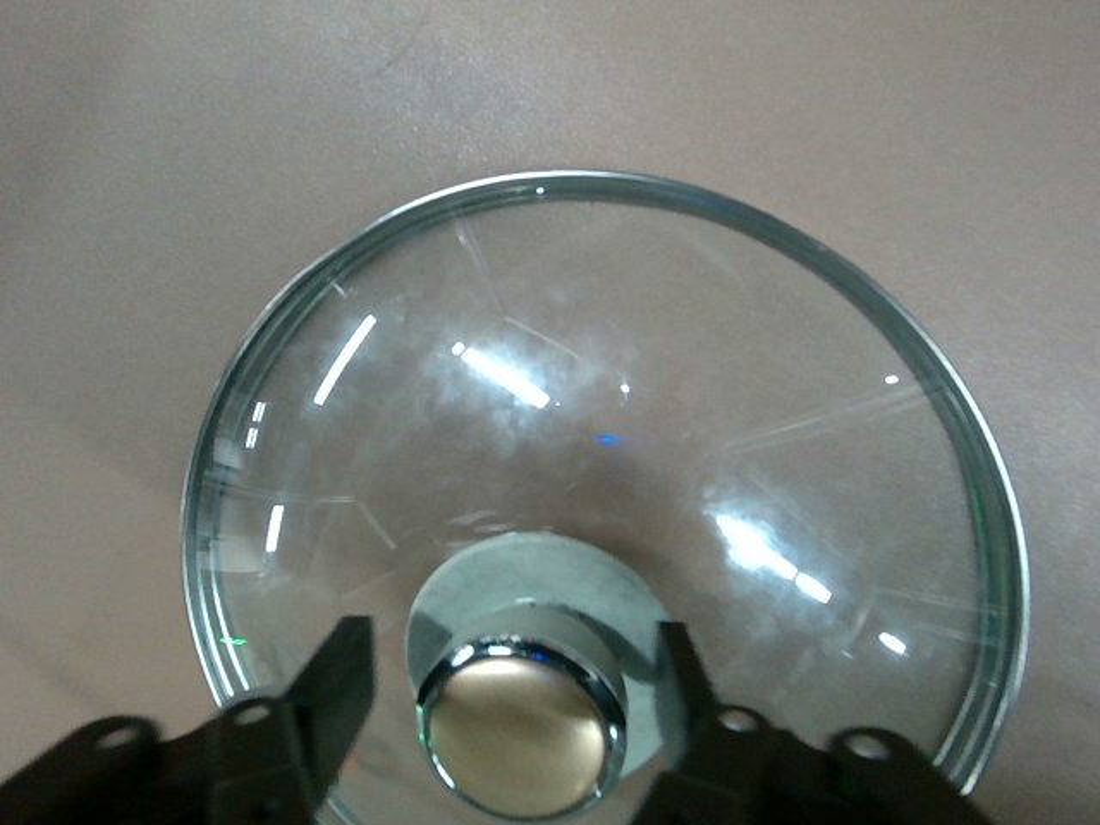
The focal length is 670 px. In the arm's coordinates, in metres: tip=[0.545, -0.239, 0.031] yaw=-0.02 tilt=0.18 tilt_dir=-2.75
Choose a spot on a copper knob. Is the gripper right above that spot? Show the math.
Copper knob: pixel (523, 722)
Going straight down, the gripper lands at: (513, 671)
Error right in the picture ≈ 0.008 m
Error up in the picture ≈ 0.004 m
Picture right, in the arm's axes = (cos(yaw), sin(yaw)) = (cos(-0.02), sin(-0.02)) = (1.000, -0.020)
Picture up, in the arm's axes = (-sin(yaw), cos(yaw)) = (0.020, 1.000)
Move = error right · picture right + error up · picture up = 0.008 · (1.000, -0.020) + 0.004 · (0.020, 1.000) = (0.008, 0.004) m
Goal = tip + move = (0.545, -0.239) + (0.008, 0.004) = (0.553, -0.235) m
Distance to move = √(0.008² + 0.004²) = 0.009 m
Lined up (within 0.02 m)? 0.009 < 0.02, so yes
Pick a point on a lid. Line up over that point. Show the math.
Lid: pixel (602, 396)
Going straight down, the gripper lands at: (513, 671)
Error right in the picture ≈ 0.019 m
Error up in the picture ≈ 0.064 m
Picture right, in the arm's axes = (cos(yaw), sin(yaw)) = (cos(-0.02), sin(-0.02)) = (1.000, -0.020)
Picture up, in the arm's axes = (-sin(yaw), cos(yaw)) = (0.020, 1.000)
Move = error right · picture right + error up · picture up = 0.019 · (1.000, -0.020) + 0.064 · (0.020, 1.000) = (0.020, 0.064) m
Goal = tip + move = (0.545, -0.239) + (0.020, 0.064) = (0.565, -0.175) m
Distance to move = √(0.020² + 0.064²) = 0.067 m
Lined up before moving (within 0.02 m)? 0.067 ≥ 0.02, so no
